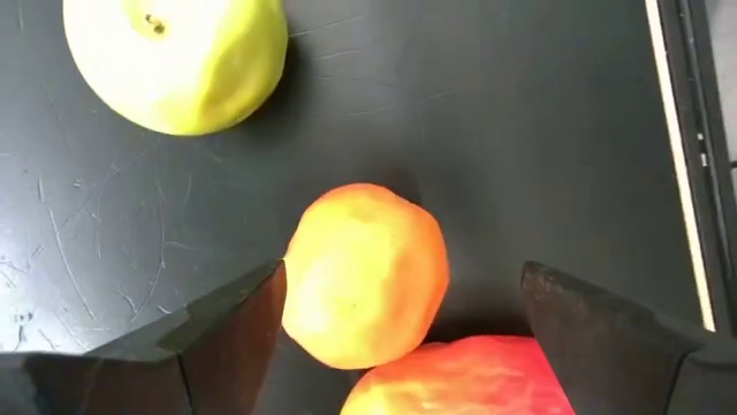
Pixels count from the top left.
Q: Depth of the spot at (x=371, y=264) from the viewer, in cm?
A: I'd say 13.4 cm.
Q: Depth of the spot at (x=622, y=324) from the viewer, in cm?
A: I'd say 6.9 cm.
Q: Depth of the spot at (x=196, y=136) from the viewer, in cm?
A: I'd say 18.8 cm.
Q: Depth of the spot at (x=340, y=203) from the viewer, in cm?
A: I'd say 14.6 cm.
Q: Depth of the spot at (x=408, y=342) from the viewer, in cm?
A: I'd say 15.1 cm.
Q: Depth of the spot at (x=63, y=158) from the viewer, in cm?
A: I'd say 19.0 cm.
